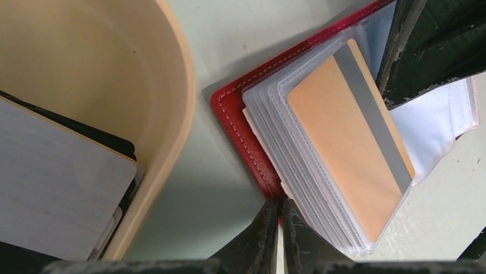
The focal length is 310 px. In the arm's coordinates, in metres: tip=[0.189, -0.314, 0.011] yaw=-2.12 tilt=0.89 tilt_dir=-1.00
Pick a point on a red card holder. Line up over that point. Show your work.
Red card holder: at (227, 102)
Going straight down, the gripper lands at: (274, 203)
Gap right in the image ~ -0.026 m
Gap up in the image ~ 0.048 m
Image right, in the arm's axes = (cos(yaw), sin(yaw)) = (cos(-2.12), sin(-2.12)) = (-0.522, -0.853)
Image up, in the arm's axes = (-sin(yaw), cos(yaw)) = (0.853, -0.522)
Move = gap right * image right + gap up * image up = -0.026 * (-0.522, -0.853) + 0.048 * (0.853, -0.522) = (0.055, -0.003) m
Goal = tip + move = (0.189, -0.314) + (0.055, -0.003) = (0.244, -0.317) m
Length of the move = sqrt(0.055**2 + (-0.003)**2) = 0.055 m
Lined up before the move (within 0.02 m)? 0.055 >= 0.02, so no
